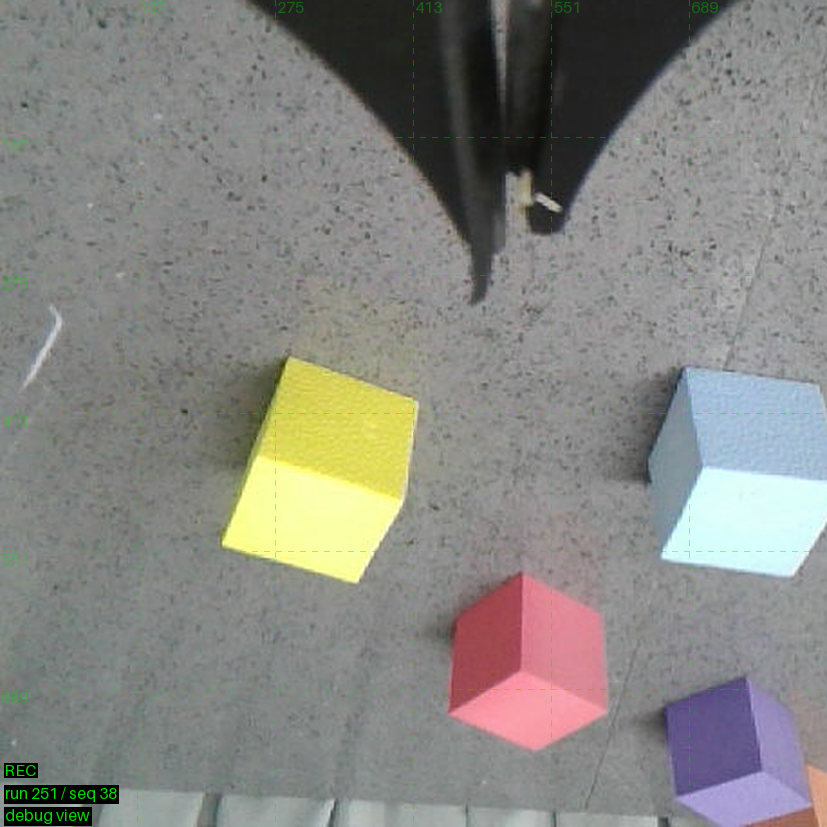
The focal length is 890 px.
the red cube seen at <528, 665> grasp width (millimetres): 85
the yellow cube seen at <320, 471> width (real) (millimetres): 61
